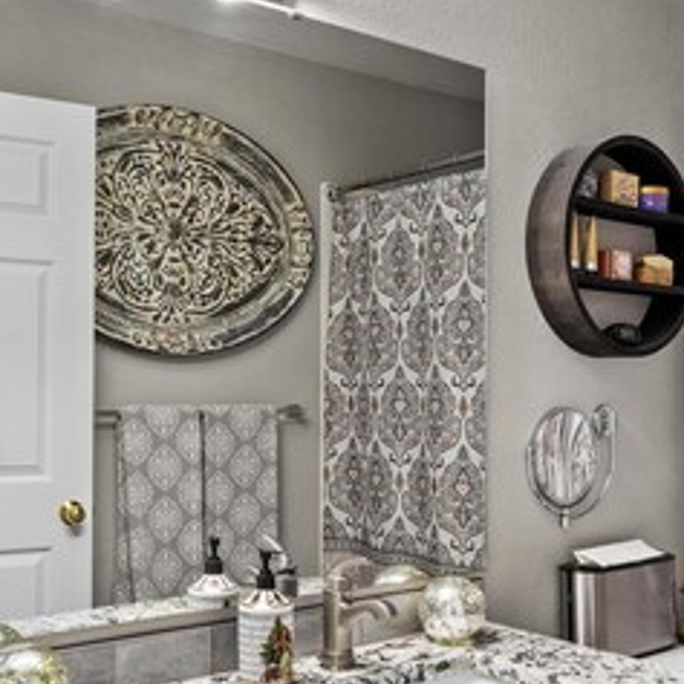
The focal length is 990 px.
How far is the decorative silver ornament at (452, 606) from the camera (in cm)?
175.7
